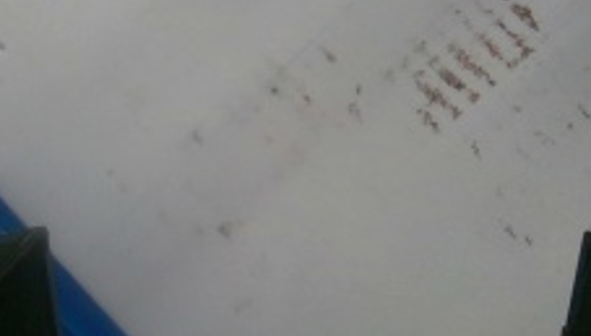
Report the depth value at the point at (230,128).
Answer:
It's about 29.4 cm away.
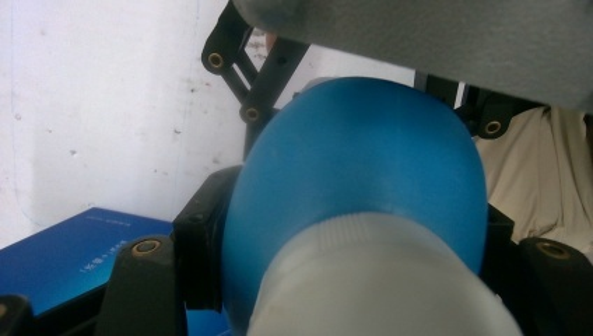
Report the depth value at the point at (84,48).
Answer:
It's about 30.5 cm away.
